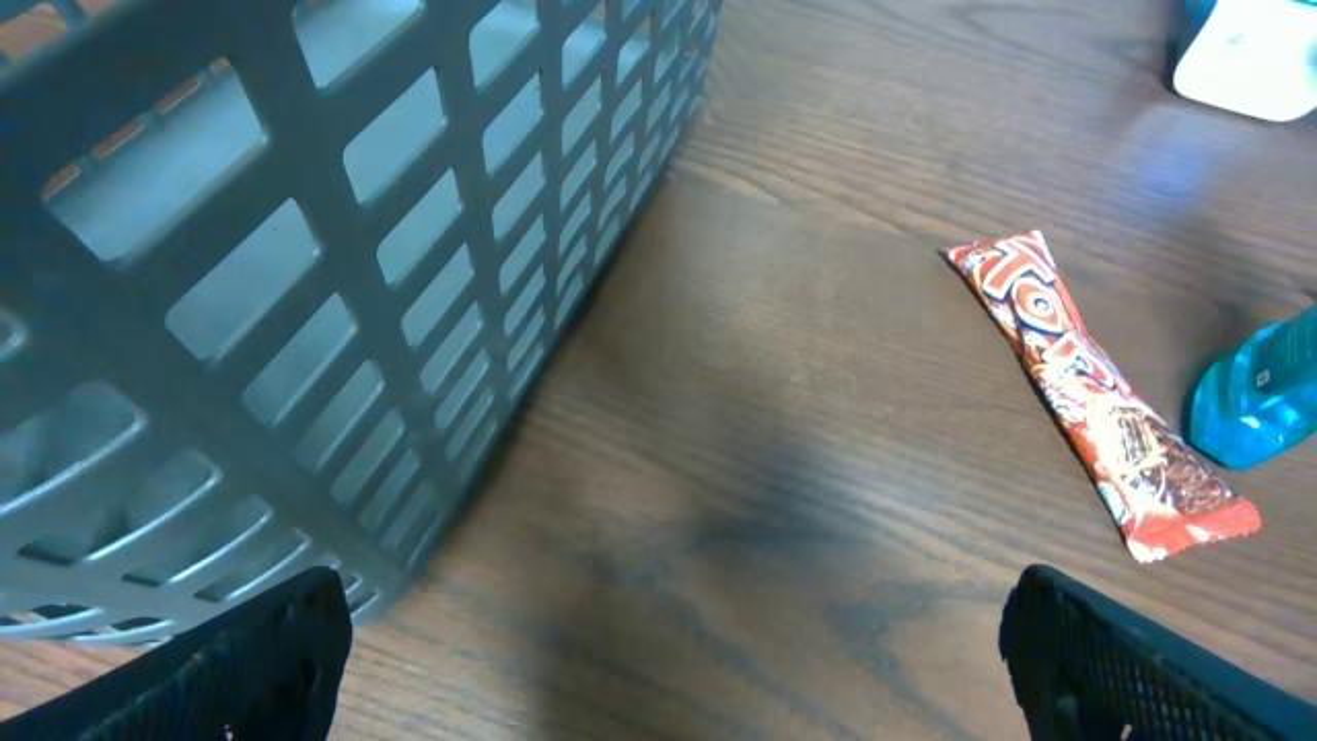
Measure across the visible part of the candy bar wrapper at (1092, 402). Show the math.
True size ≈ 16.5 cm
Endpoints: (970, 245), (1202, 542)
Size in the image = √((1202 - 970)² + (542 - 245)²) = 377 px
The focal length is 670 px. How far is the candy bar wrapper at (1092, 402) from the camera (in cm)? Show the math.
Depth = focal length × true size / size in the image = 670 × 16.5 / 377 = 29.3 cm
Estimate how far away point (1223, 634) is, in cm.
26.1
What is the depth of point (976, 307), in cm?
34.1
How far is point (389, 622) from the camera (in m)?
0.247
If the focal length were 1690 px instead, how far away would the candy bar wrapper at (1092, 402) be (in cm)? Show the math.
Depth = focal length × true size / size in the image = 1690 × 16.5 / 377 = 74.0 cm
